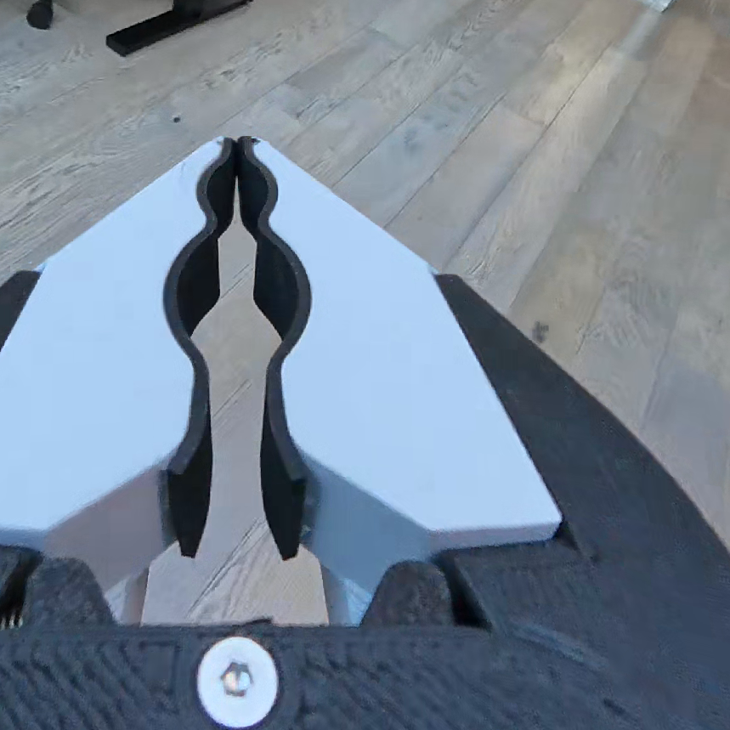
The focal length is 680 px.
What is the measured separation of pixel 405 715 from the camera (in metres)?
0.056

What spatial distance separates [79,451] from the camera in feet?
0.230

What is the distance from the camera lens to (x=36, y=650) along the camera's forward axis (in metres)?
0.054

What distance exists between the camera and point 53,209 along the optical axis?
133.0 cm

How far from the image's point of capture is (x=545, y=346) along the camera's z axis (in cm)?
163.1

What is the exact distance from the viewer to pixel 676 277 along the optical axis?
192.5 cm
